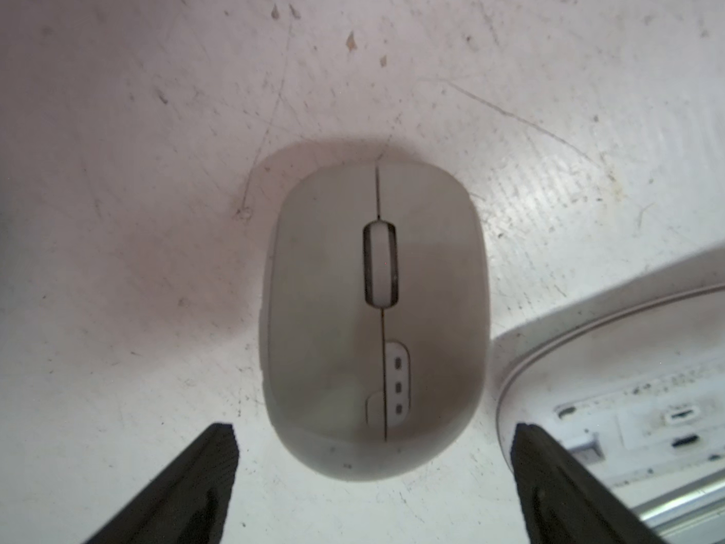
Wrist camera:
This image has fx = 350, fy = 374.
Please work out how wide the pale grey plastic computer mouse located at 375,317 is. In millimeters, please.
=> 58 mm.
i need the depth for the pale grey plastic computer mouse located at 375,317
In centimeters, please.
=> 8.3 cm.
